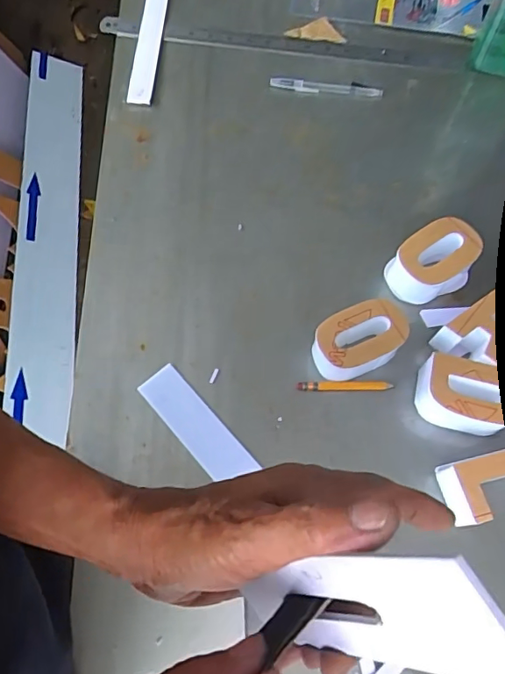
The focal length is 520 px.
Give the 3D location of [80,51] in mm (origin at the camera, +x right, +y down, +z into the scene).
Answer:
(-561, -929, 1698)

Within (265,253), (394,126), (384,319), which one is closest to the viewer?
(384,319)

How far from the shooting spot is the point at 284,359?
502 millimetres

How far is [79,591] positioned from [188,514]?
19.3 centimetres

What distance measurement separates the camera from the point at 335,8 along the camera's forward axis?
69.9 cm

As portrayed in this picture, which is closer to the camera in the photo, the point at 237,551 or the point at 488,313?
the point at 237,551

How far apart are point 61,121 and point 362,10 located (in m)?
1.105

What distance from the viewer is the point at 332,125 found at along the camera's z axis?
2.008ft

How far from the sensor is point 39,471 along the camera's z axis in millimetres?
254

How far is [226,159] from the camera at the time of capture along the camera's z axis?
1.927 ft

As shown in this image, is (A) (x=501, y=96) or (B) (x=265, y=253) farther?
(A) (x=501, y=96)

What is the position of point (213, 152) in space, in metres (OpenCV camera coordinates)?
(-0.044, -0.210, 0.593)

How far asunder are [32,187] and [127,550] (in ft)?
4.601

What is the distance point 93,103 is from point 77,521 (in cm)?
162.1

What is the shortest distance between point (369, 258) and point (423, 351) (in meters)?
0.113

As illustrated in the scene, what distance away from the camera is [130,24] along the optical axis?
2.179 ft

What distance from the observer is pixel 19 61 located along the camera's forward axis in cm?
152.8

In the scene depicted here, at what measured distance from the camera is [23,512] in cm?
25.1

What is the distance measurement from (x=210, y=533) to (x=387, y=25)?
0.712 m

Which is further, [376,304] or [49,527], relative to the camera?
[376,304]

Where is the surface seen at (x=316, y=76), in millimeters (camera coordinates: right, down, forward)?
(79, -320, 642)

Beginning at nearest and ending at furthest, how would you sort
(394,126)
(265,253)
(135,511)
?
(135,511) < (265,253) < (394,126)

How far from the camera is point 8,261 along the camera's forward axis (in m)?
1.338
